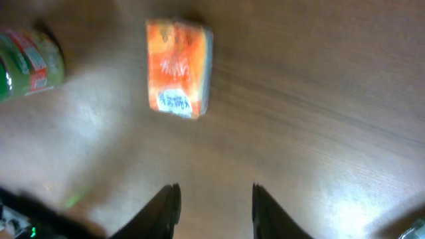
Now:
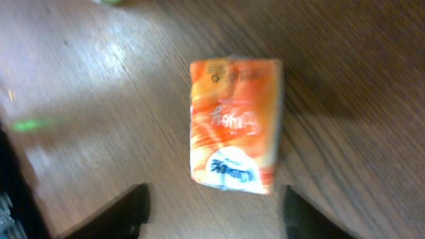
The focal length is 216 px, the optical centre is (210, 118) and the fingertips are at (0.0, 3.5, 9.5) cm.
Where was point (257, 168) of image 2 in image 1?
[190, 100]
